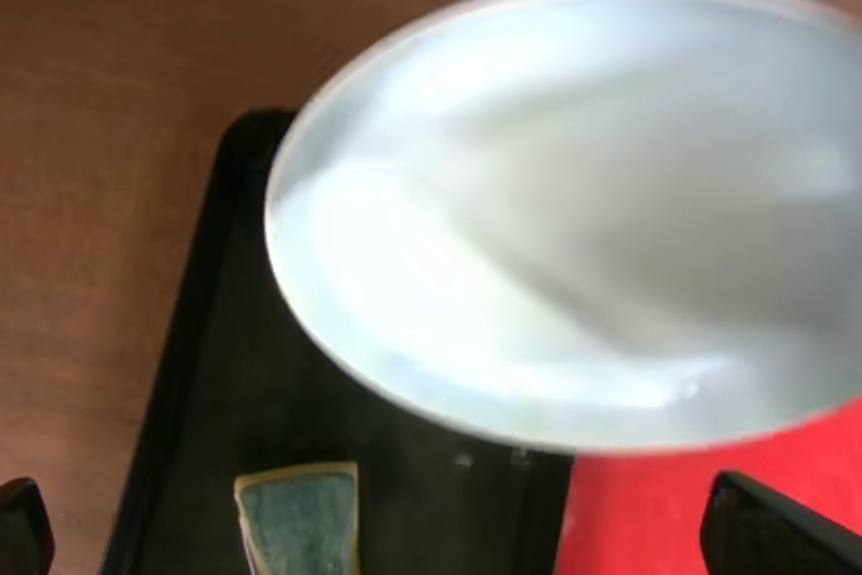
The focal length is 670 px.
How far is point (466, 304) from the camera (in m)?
0.230
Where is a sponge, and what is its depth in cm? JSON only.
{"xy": [304, 561], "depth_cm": 28.9}
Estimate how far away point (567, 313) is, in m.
0.229
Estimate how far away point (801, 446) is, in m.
0.347
